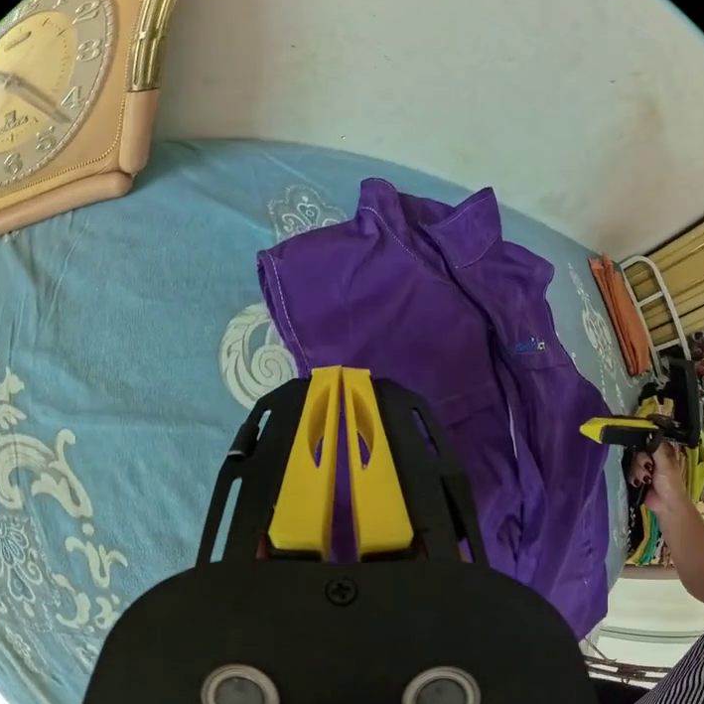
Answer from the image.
Verify: pixel (548, 356) has smaller depth from the camera than pixel (191, 180).

No.

Camera distance of pixel (559, 229) (cm)? Digits only.

86.7

From where this photo was taken, how far away is pixel (506, 307) (cm)? Digits only.

45.6

In the actual world, pixel (570, 503) is how far from pixel (327, 327) (cm)? Digits only.

51.3

What depth would a depth sensor at the camera report for pixel (570, 503) (cm)? Digits only.

35.7

